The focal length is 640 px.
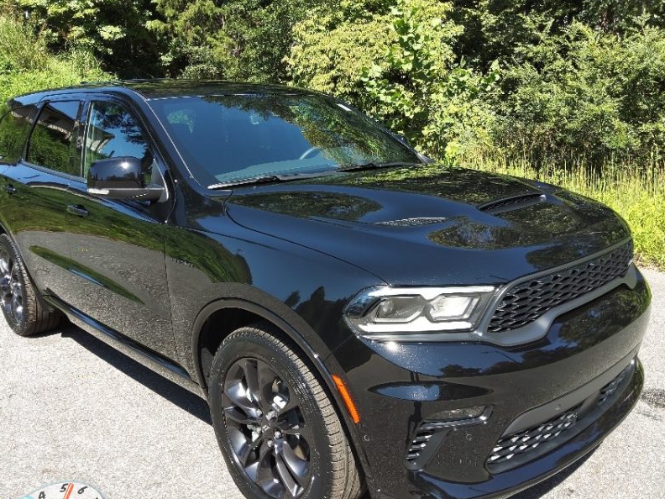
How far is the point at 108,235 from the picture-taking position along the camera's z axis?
337 cm

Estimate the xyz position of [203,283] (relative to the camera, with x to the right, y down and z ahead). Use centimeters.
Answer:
(-56, 15, 273)

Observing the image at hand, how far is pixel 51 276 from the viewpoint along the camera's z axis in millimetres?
4154

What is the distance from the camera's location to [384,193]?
2869mm

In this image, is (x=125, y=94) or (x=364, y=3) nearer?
(x=125, y=94)

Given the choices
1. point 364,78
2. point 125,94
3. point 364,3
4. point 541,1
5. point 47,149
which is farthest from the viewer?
point 541,1

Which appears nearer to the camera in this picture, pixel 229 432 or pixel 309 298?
pixel 309 298

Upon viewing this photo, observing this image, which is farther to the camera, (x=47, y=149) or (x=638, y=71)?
(x=638, y=71)

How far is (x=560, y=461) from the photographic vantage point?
7.87ft

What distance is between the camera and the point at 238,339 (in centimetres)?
258

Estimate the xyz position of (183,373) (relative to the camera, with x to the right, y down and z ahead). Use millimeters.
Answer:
(-728, 605, 3085)

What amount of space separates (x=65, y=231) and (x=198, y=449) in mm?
1570

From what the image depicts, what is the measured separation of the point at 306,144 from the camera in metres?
3.55

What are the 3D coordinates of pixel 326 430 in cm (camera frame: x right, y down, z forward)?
(-2, 65, 228)

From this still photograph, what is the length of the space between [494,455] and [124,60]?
2900cm

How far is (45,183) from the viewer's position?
13.3 feet

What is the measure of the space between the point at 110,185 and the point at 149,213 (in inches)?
8.8

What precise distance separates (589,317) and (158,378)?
277 cm

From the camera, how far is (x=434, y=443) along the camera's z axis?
2.15 m

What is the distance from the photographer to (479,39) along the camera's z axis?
20934 millimetres

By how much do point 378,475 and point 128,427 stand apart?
1.83 metres

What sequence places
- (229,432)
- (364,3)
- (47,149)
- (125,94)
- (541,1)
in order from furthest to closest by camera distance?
(541,1)
(364,3)
(47,149)
(125,94)
(229,432)

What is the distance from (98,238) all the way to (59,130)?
43.2 inches
